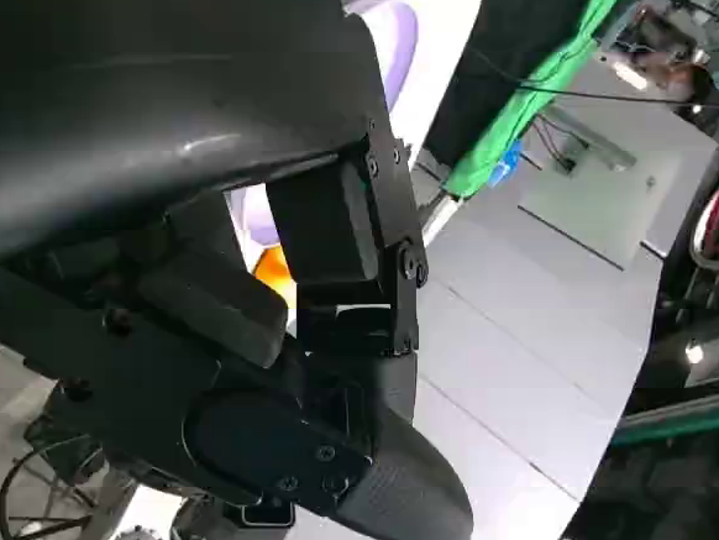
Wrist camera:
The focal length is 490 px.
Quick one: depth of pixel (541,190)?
approx. 1.44 m
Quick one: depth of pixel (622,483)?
approx. 3.54 m
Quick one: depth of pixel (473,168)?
approx. 1.02 m
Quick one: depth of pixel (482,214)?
approx. 2.34 m
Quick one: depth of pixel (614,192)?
approx. 1.45 m
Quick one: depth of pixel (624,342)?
approx. 2.22 m
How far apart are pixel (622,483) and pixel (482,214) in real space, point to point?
approx. 2.62 m
